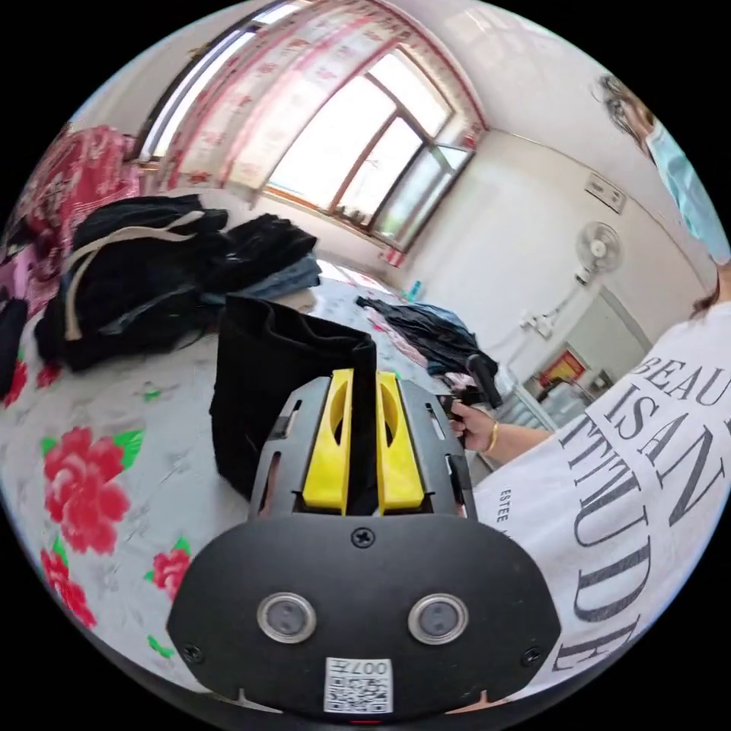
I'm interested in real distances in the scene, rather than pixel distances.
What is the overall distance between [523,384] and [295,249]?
2796 millimetres

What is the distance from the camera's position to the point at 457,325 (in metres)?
1.47

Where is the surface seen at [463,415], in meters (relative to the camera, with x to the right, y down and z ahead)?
(0.183, 0.083, 0.381)

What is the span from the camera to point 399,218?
8.816 feet

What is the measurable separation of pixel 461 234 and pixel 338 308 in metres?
2.35

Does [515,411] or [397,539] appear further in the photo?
[515,411]

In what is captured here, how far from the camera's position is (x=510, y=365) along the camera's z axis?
2323 millimetres

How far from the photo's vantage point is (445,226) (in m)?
2.50

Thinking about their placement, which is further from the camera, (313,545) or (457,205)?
(457,205)

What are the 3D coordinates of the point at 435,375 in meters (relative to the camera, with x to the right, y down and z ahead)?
(0.400, 0.023, 1.217)

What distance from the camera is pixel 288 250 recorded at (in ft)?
1.95

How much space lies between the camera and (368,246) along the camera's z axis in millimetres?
2674

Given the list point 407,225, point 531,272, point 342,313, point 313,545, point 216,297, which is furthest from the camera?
point 407,225

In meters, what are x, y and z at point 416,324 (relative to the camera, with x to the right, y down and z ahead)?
(0.333, -0.321, 1.427)

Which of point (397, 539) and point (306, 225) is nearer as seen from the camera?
point (397, 539)

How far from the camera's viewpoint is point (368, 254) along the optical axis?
2.77 meters

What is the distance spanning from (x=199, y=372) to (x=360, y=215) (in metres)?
2.93

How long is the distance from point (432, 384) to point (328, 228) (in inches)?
87.01

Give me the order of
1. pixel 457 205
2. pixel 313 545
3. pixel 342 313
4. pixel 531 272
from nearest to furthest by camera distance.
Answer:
pixel 313 545
pixel 342 313
pixel 531 272
pixel 457 205

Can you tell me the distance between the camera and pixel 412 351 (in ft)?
4.14

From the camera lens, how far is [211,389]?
445 mm

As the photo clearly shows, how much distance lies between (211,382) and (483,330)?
2.81 m

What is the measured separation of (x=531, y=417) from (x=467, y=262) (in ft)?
6.96
